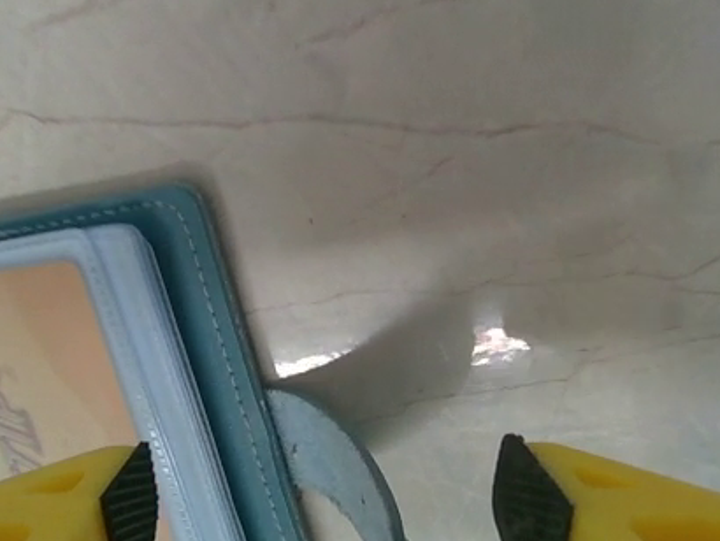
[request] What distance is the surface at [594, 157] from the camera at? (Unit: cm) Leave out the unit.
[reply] 10
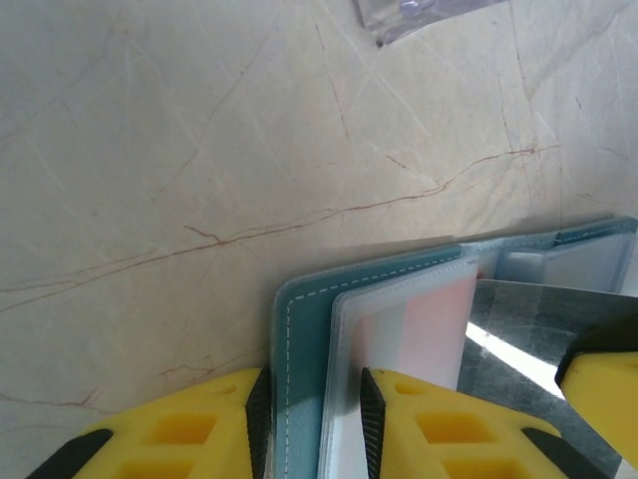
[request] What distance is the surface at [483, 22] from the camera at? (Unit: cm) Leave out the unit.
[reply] 9
